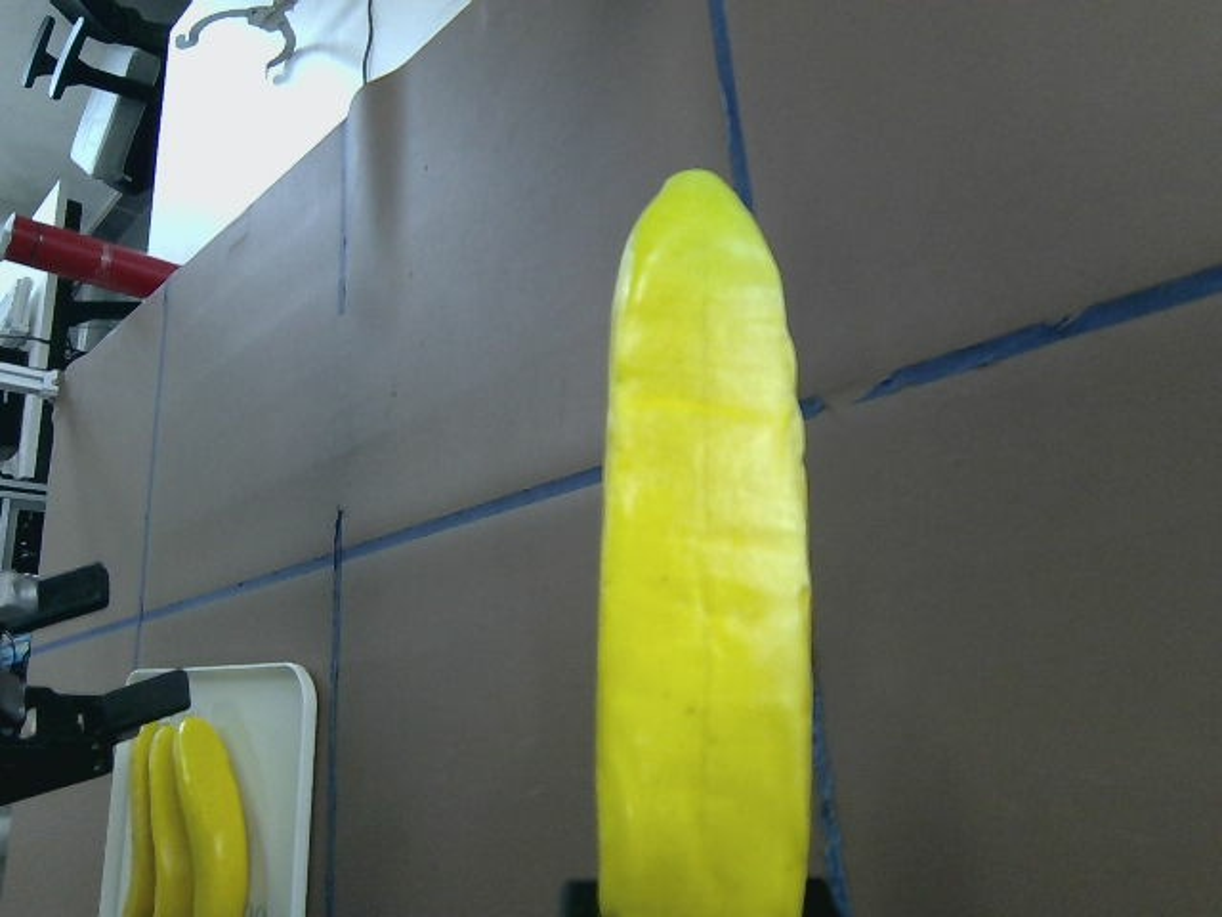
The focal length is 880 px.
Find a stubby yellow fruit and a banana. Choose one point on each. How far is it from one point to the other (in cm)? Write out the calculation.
Stubby yellow fruit: pixel (707, 568), depth ≈ 12.2 cm
Banana: pixel (210, 793), depth ≈ 70.3 cm
Offset across the image ≈ 42.0 cm
Depth offset = 70.3 − 12.2 = 58.1 cm
Distance = √(offset across the image² + depth offset²) = √(42.0² + 58.1²) = 71.7 cm
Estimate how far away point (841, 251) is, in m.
0.413
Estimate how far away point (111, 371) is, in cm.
114.3
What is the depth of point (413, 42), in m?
0.942
